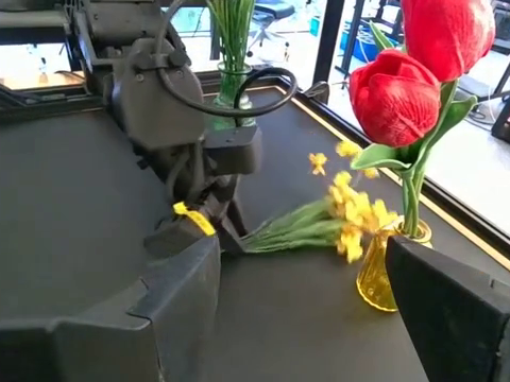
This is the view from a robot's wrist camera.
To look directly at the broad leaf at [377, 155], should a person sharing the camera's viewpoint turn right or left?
right
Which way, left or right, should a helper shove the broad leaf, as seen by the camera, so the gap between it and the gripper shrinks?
left
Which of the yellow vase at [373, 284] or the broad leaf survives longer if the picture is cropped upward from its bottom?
the broad leaf
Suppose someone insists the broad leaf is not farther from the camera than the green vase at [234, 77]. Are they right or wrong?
right
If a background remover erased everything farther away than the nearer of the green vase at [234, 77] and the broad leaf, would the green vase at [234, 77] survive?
no
